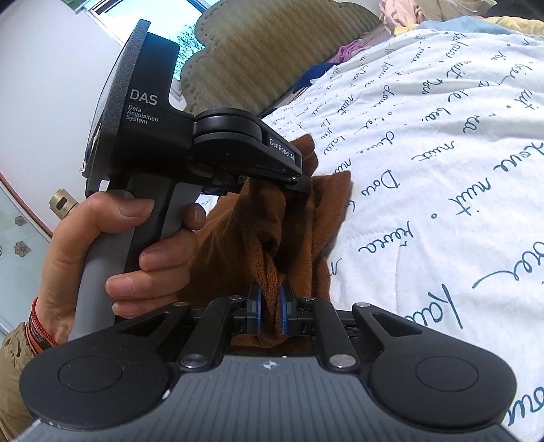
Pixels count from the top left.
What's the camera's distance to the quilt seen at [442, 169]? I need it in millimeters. 165mm.
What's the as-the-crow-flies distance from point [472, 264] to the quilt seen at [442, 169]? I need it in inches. Looks like 3.6in.
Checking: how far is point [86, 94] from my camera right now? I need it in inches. It's about 40.6in away.
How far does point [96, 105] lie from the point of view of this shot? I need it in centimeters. Roughly 108.0cm.
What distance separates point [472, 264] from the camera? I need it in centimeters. About 10.7cm from the camera.
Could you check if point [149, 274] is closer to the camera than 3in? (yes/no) no
